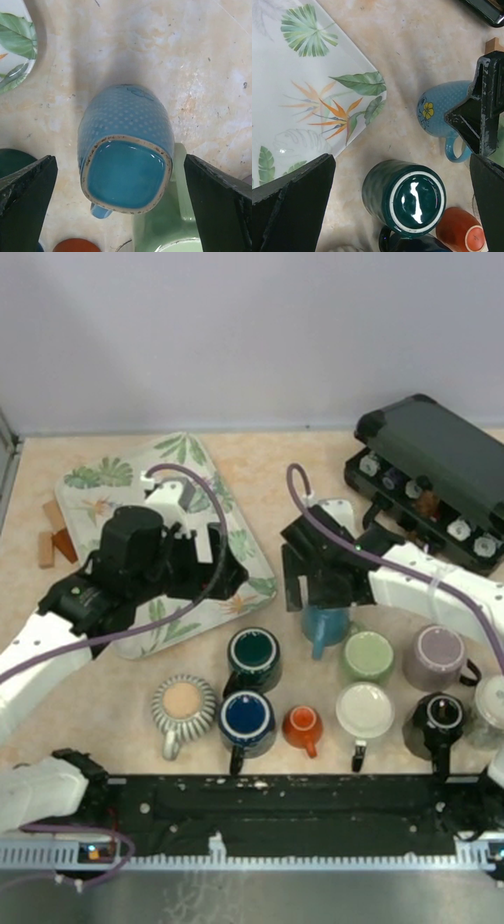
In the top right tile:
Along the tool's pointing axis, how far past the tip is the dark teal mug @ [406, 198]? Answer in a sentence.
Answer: Counting only the direction the gripper points, the dark teal mug @ [406, 198] is ahead of the jaw tips by 3.2 cm.
